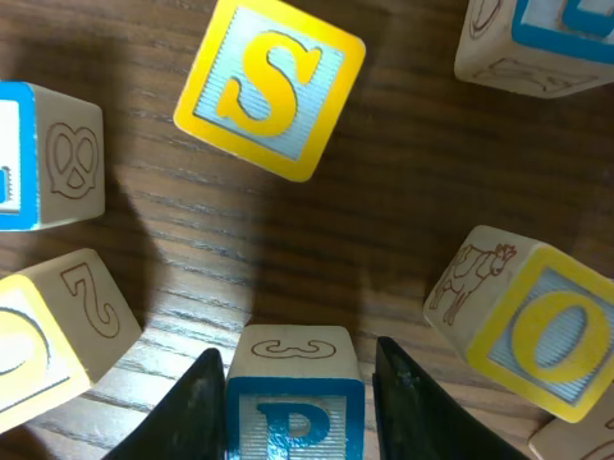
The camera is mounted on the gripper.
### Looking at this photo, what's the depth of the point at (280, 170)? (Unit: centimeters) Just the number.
8.2

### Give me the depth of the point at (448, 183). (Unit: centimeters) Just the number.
11.3

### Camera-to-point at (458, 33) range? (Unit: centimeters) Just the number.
10.9

